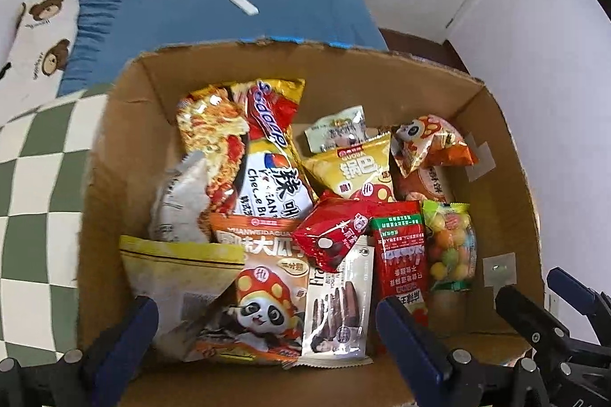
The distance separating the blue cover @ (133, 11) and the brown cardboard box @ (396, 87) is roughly 105 centimeters.
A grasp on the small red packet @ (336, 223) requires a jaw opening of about 4 centimeters.
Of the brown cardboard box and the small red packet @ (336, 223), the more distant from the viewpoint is the brown cardboard box.
